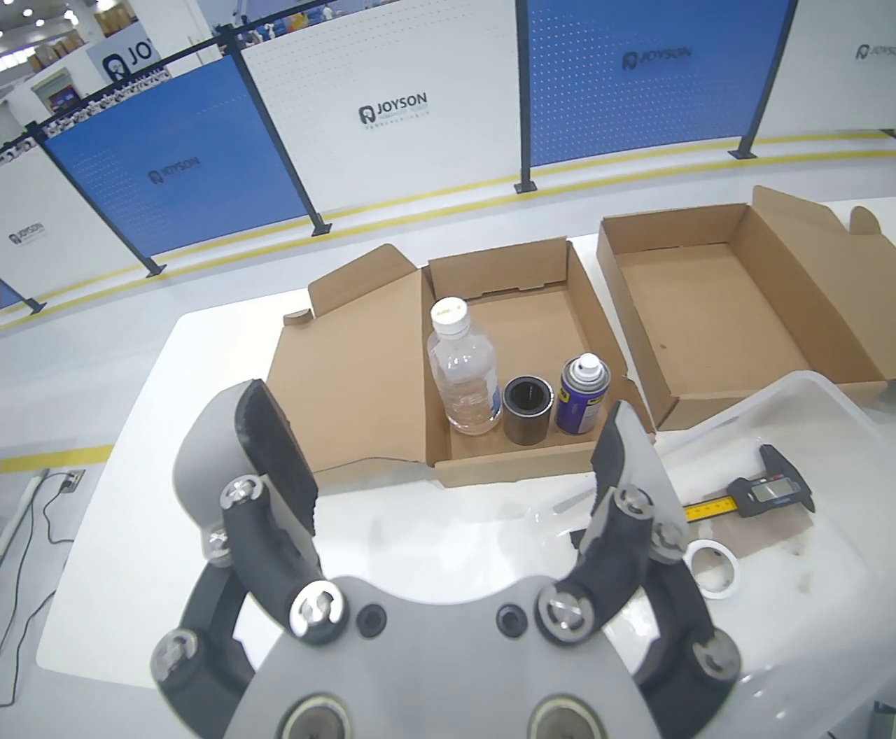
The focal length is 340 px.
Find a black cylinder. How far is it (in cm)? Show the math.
Pixel: (528, 411)
Endpoints: (503, 410), (551, 411)
Size in pixels = √((551 − 503)² + (411 − 410)²) = 48 px
Actual size ≈ 4.6 cm
Distance from the camera = focal length × actual size ÷ size in pixels = 340 × 4.6 ÷ 48 = 32.6 cm
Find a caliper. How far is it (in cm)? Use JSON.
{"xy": [762, 490], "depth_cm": 29.8}
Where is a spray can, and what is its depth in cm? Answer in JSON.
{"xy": [584, 397], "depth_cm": 30.9}
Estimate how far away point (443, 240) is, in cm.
207.0
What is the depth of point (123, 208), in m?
2.240
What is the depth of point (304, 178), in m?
2.181
